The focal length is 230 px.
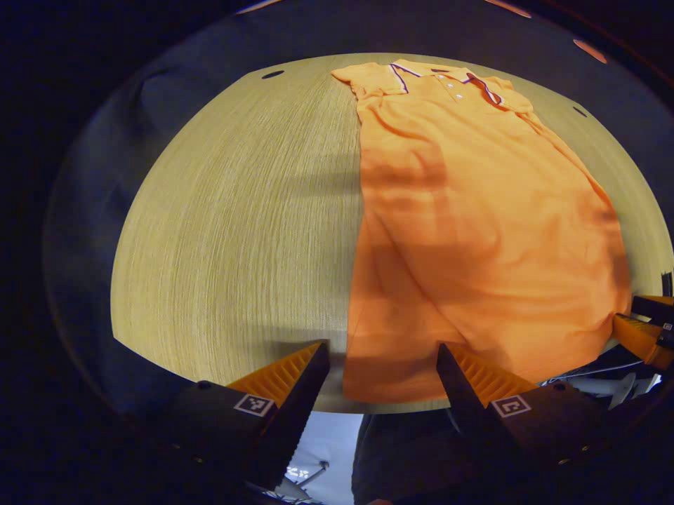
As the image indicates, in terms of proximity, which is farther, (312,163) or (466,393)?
(312,163)

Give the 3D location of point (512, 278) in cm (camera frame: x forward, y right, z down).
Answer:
(12.6, 12.7, 2.2)

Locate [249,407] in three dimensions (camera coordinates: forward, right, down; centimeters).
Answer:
(6.3, -3.9, 6.8)

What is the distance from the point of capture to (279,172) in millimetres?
200

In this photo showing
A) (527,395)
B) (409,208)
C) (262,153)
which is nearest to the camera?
(527,395)

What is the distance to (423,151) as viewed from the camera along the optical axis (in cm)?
17.8

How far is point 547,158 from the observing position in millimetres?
152

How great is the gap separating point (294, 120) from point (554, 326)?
36.6 centimetres

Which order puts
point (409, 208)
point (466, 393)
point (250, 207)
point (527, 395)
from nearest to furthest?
point (527, 395) → point (466, 393) → point (409, 208) → point (250, 207)

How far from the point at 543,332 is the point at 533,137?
266mm

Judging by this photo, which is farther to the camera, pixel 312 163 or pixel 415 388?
pixel 312 163

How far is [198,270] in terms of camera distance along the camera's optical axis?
0.586 feet

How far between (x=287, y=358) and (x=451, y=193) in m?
0.179

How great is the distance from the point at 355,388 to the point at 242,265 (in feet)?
0.440

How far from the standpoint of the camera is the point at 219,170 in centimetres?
22.1

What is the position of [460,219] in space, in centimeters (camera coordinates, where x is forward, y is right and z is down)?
(14.9, 9.2, -3.0)

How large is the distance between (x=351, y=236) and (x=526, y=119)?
0.332 metres

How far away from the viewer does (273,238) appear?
17.5 centimetres

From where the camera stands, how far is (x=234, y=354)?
14.8cm

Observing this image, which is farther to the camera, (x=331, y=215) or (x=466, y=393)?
(x=331, y=215)

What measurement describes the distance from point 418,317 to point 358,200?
0.359 feet

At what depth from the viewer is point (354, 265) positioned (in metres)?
0.155

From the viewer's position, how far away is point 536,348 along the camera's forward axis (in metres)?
0.102
